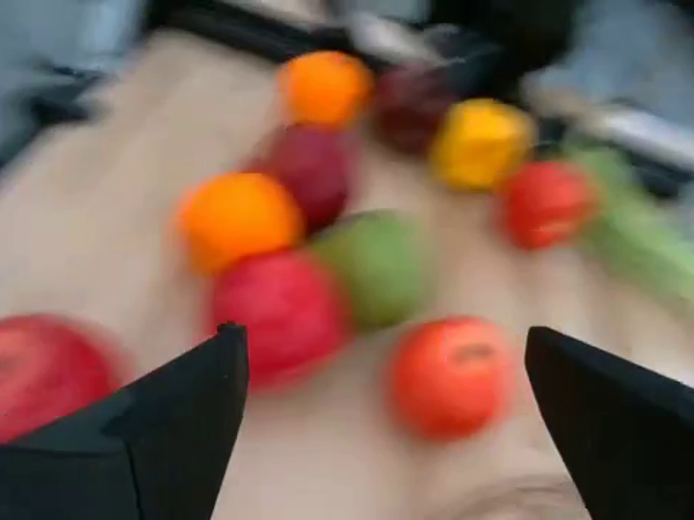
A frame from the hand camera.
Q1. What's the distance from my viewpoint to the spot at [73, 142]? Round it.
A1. 37 centimeters

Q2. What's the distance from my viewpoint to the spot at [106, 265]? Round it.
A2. 31 centimeters

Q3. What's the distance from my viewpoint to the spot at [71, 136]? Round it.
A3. 37 centimeters

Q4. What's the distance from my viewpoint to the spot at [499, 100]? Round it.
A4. 50 centimeters

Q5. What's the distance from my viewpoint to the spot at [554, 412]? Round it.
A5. 9 centimeters

